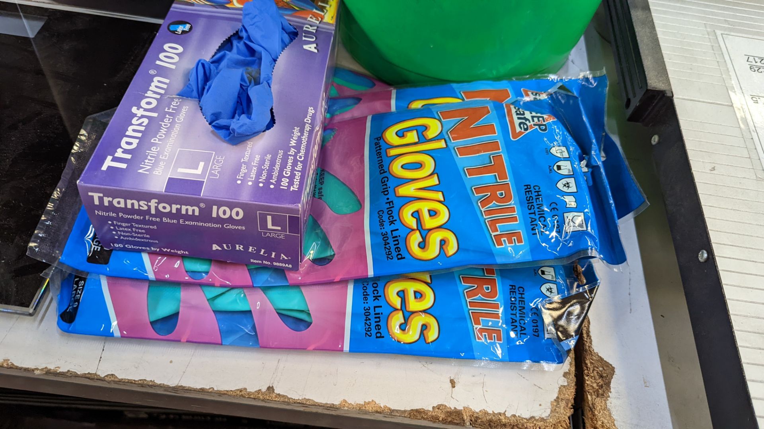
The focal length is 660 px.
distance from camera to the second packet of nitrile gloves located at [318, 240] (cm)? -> That's 36.8 cm.
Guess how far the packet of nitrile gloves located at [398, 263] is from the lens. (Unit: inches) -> It's about 13.9 in away.
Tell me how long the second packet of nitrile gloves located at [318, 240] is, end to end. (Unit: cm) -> Estimated 29.9 cm.
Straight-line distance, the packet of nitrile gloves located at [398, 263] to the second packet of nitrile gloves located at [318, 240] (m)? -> It comes to 0.048 m.
